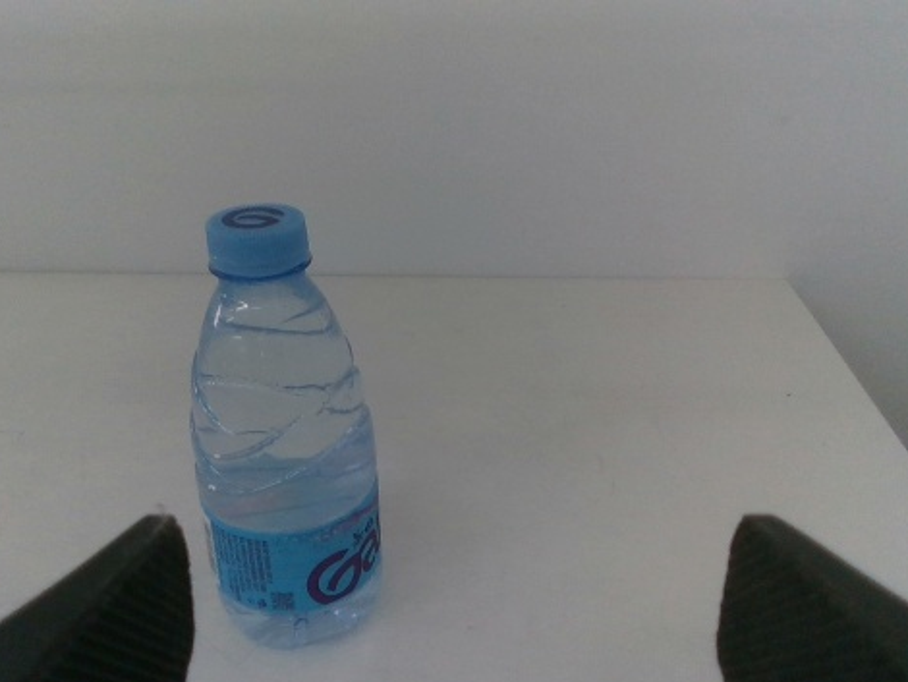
Question: Is the bottle at pixel (281, 412) leftwards compared to the claw?
Answer: Yes.

Question: From the tips of the fingers, how far forward along the approach axis is the bottle at pixel (281, 412)?
Answer: About 158 mm along the axis.

